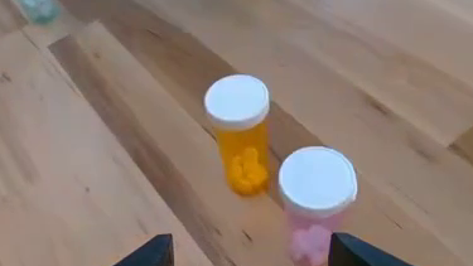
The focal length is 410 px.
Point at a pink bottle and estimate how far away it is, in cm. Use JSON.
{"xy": [317, 172], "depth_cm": 14.6}
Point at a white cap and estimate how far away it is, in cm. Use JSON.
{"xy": [235, 101], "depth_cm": 16.6}
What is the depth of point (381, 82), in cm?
24.1
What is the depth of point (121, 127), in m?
0.251
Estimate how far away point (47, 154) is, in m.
0.247
